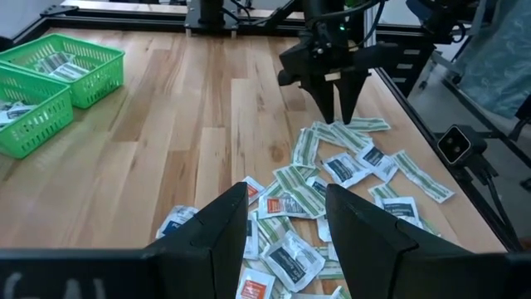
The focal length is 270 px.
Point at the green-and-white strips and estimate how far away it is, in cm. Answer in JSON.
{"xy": [348, 125], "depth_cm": 44.2}
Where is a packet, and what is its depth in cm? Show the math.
Position in the image: (287, 248)
Edges: (278, 240), (311, 280)
Size in pixels = sqrt((311 - 278)^2 + (280 - 240)^2) = 52 px
Physical size: about 5.0 cm
Distance from the camera = focal length * physical size / size in pixels = 270 * 5.0 / 52 = 26.0 cm
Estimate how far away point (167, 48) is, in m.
0.583
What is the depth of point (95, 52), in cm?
45.6
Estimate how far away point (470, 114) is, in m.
2.048
